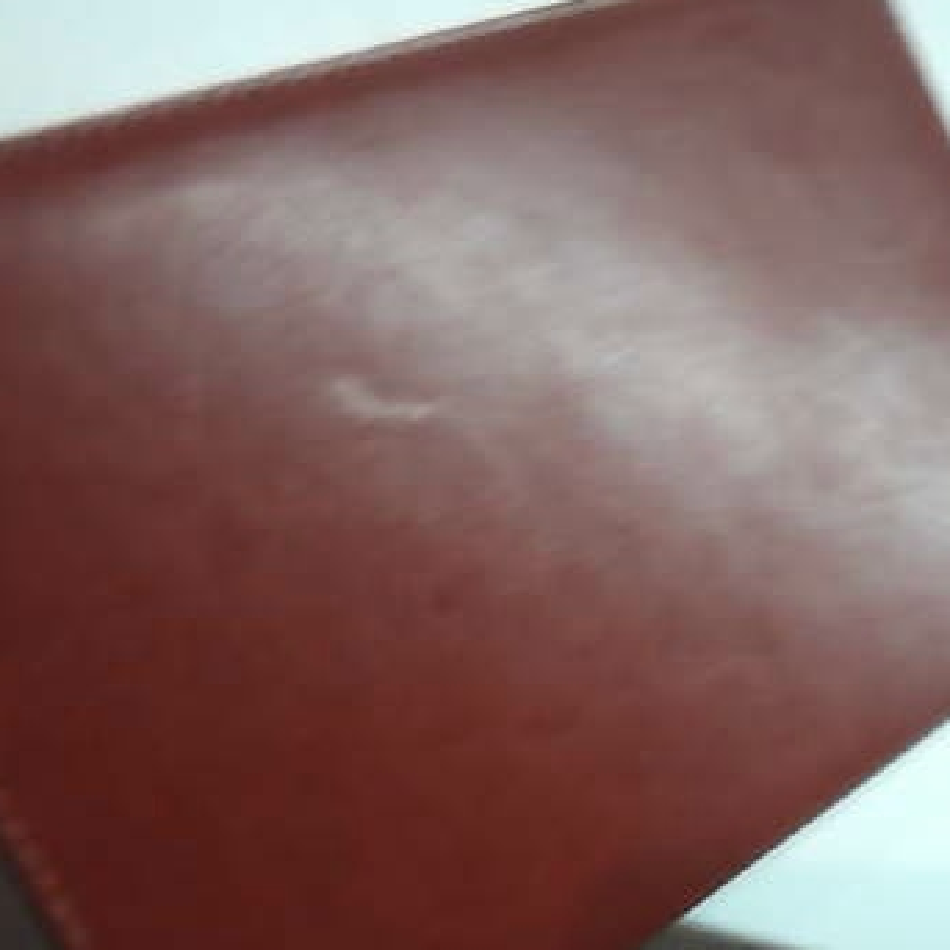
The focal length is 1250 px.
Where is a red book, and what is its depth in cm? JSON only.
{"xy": [422, 530], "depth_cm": 19.3}
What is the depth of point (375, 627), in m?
0.19
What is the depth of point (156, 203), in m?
0.18
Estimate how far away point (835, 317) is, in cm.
23.8
